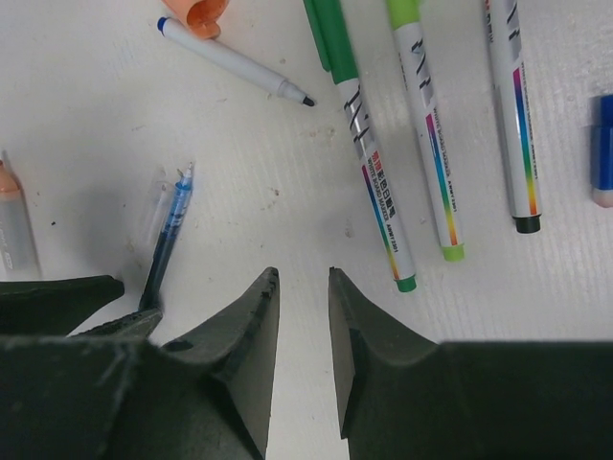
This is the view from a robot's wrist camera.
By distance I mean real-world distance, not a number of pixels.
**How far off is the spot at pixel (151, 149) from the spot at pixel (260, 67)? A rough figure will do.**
~8 cm

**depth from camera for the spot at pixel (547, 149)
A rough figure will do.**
~15 cm

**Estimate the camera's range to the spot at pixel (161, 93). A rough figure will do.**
~20 cm

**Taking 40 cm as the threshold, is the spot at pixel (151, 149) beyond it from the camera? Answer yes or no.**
no

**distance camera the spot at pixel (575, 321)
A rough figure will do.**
~16 cm

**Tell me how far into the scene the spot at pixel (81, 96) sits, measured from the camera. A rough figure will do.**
~22 cm

